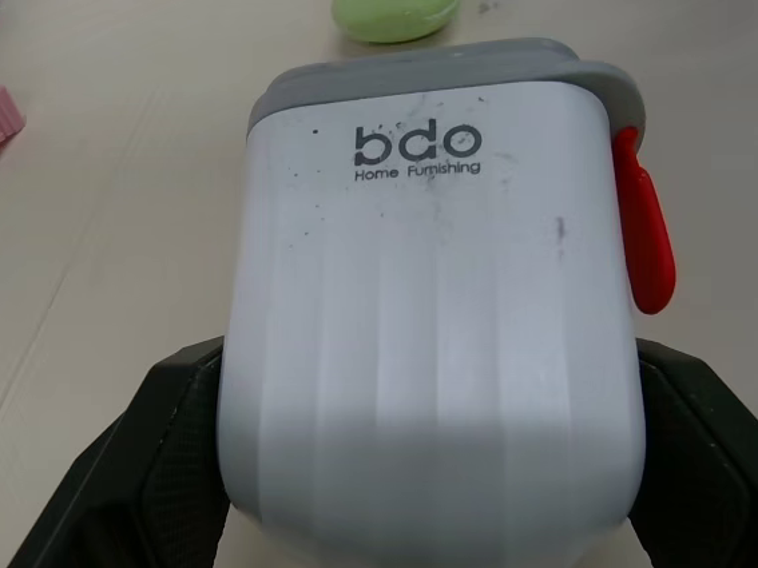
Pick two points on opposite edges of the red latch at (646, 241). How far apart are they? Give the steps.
Physical size ~ 3.3 cm
Opposite edges: (627, 127), (658, 311)
Size in pixels = sqrt((658 - 627)**2 + (311 - 127)**2) = 187 px
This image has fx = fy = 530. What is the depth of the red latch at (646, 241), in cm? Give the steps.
Distance from the camera = focal length * physical size / size in pixels = 530 * 3.3 / 187 = 9.4 cm
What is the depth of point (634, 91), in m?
0.09
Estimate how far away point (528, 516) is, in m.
0.06
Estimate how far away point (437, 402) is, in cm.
6.6
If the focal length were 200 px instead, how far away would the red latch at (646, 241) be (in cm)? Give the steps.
Distance from the camera = focal length * physical size / size in pixels = 200 * 3.3 / 187 = 3.5 cm
